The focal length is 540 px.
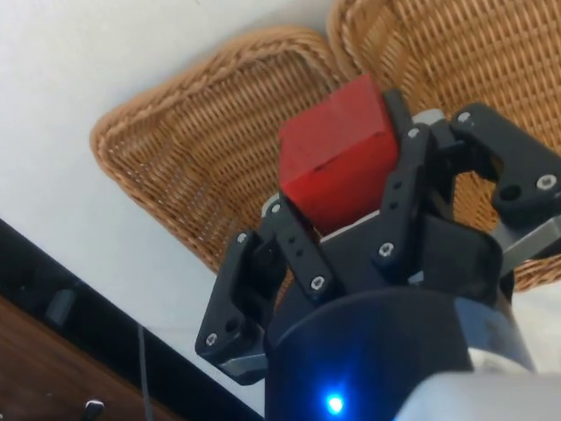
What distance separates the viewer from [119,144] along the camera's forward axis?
404 millimetres

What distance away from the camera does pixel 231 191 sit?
48.1 cm

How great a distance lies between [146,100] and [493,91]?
0.23 metres

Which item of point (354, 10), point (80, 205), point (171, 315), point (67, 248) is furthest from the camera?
point (171, 315)

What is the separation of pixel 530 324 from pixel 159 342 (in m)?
0.45

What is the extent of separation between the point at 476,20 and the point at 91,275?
1.552ft

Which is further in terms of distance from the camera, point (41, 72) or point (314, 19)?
point (41, 72)

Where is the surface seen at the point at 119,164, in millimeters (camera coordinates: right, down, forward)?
(-121, -34, 409)

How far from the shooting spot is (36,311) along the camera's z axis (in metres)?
0.82

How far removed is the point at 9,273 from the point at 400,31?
5.195 feet

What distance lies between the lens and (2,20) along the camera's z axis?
402 millimetres

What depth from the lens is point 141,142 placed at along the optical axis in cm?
42.0

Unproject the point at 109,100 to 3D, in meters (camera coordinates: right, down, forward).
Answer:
(-0.137, -0.088, 0.441)

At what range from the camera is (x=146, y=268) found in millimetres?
595

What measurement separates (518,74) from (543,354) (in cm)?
38.2

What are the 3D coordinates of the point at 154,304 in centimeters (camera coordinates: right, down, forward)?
(-14.9, 11.2, 64.3)

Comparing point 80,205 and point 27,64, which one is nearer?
point 27,64

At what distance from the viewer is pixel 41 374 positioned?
0.90m

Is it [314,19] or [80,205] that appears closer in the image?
[314,19]

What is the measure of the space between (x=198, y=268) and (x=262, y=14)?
0.982 feet

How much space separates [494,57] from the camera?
1.184ft

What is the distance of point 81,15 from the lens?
391 millimetres

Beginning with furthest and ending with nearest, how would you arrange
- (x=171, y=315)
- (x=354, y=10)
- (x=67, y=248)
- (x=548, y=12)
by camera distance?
(x=171, y=315) → (x=67, y=248) → (x=548, y=12) → (x=354, y=10)
